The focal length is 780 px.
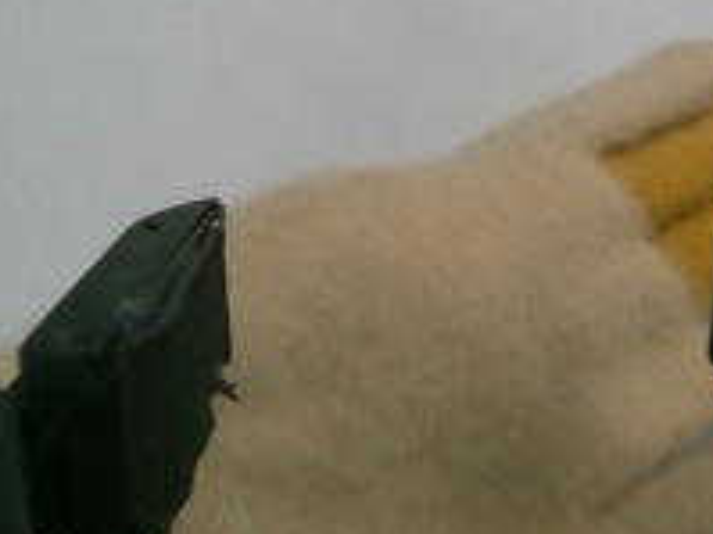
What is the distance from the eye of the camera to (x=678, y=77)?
6.43 inches

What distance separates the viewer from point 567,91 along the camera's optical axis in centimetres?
17.8

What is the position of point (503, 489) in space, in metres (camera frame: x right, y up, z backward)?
(0.022, -0.032, -0.115)

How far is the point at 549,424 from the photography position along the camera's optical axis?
0.12 meters

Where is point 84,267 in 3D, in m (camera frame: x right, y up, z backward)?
(-0.055, 0.000, -0.162)

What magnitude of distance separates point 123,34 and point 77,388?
0.14 m

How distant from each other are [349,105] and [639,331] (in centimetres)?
8.6

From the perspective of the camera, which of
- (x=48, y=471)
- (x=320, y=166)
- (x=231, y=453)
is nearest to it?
(x=48, y=471)

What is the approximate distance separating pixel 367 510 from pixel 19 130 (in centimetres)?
12.1

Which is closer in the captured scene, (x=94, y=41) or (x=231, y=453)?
(x=231, y=453)

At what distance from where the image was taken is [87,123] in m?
0.18

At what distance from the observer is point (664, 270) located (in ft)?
0.44

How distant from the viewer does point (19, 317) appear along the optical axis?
15.7cm

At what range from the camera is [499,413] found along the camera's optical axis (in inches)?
4.55

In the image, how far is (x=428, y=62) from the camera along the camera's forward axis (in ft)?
0.60

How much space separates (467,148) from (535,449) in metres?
0.08

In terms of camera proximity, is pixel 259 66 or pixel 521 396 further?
pixel 259 66

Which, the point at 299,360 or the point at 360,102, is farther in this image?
the point at 360,102

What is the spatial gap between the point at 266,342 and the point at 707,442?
69mm

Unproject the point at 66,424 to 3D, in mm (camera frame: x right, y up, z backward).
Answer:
(-25, -13, -69)

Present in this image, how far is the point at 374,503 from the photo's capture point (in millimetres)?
114

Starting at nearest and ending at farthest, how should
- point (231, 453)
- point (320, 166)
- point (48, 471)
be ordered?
point (48, 471) → point (231, 453) → point (320, 166)

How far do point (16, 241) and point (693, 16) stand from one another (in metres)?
0.17
